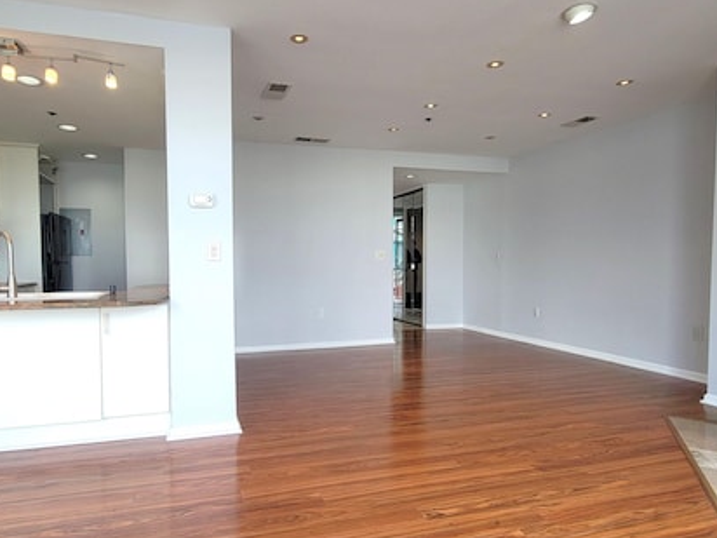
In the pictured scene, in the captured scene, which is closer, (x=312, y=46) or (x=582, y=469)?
(x=582, y=469)

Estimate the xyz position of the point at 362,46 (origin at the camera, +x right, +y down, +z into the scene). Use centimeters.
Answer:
(2, -154, 341)

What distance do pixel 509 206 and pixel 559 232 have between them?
1090mm

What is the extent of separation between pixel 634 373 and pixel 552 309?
4.98 feet

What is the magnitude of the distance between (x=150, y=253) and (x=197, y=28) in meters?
3.65

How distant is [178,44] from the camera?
2987 millimetres

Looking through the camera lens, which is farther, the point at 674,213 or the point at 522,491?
the point at 674,213

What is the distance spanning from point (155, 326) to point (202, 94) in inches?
59.4

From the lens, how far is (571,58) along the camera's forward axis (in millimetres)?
3737

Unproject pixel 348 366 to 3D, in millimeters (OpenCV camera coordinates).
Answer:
(-123, 1079, 5259)

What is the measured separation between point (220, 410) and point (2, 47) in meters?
2.66

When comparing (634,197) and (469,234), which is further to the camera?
(469,234)

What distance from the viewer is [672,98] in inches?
188

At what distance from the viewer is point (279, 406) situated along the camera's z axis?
3.78m

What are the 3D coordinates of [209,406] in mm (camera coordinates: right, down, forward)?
(-996, 917, 3102)

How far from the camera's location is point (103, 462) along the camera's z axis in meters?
2.64

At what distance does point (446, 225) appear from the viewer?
8.09m

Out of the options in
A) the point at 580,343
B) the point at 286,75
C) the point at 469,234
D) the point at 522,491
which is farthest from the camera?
the point at 469,234

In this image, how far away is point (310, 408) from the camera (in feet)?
12.3

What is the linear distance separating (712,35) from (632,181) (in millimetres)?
2160

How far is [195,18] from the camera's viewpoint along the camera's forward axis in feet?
9.66

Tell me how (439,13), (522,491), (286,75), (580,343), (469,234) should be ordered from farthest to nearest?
(469,234)
(580,343)
(286,75)
(439,13)
(522,491)

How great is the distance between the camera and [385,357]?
18.8ft
